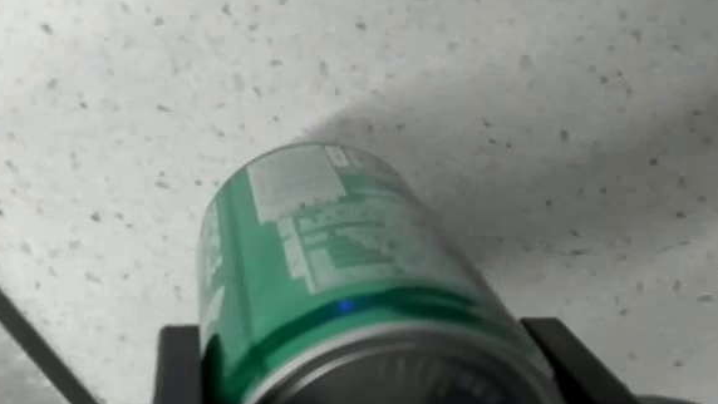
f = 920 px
The 3D distance between point column 10, row 197 and the green can at pixel column 335, row 249 comes to 13.0 centimeters.
From the camera, point column 360, row 182 is more distant than the green can at pixel column 335, row 249 by 3.1 centimeters.
Point column 520, row 348 is at a depth of 14.0 centimeters.
